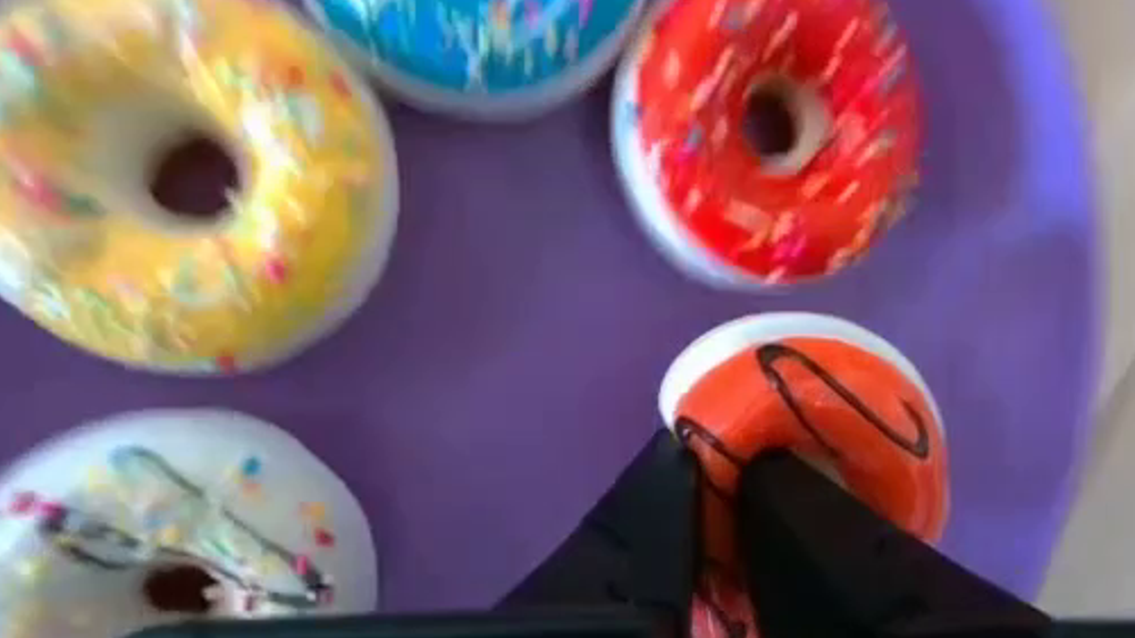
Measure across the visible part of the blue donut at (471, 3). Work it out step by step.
Physical span ≈ 4.5 cm
Opposite edges: (318, 20), (634, 20)
Span in the image = 634 - 318 = 316 px
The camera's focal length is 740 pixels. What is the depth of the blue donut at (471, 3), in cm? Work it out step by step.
Depth = focal length × physical span / span in the image = 740 × 4.5 / 316 = 10.5 cm
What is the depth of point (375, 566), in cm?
11.7
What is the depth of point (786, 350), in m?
0.102
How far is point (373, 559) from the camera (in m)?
0.116
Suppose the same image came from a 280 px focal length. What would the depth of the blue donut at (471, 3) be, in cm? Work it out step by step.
Depth = focal length × physical span / span in the image = 280 × 4.5 / 316 = 4.0 cm
